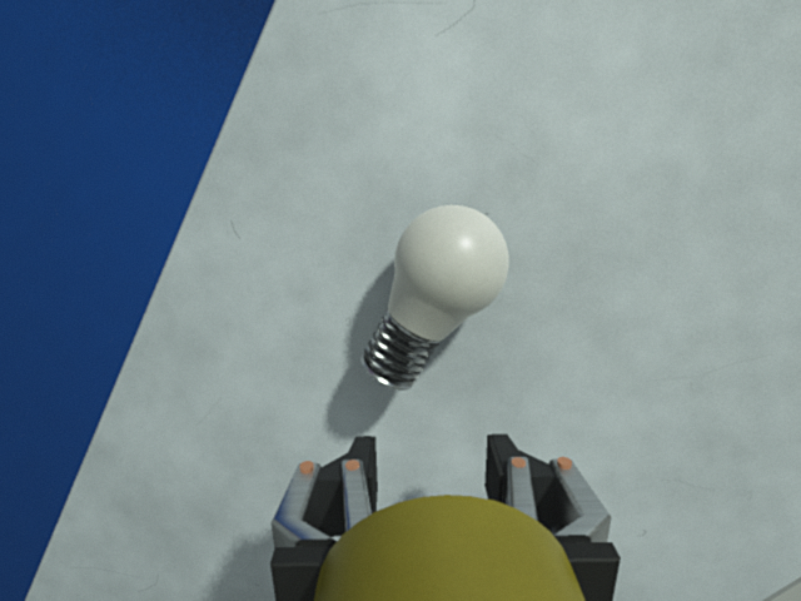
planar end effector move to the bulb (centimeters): right by 0.0; up by 6.6
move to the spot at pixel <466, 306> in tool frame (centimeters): right by 1.2; up by 5.9; forward by 1.0
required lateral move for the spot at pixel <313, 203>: left
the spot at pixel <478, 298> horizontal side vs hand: right
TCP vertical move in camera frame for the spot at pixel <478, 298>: up
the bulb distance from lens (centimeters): 15.8
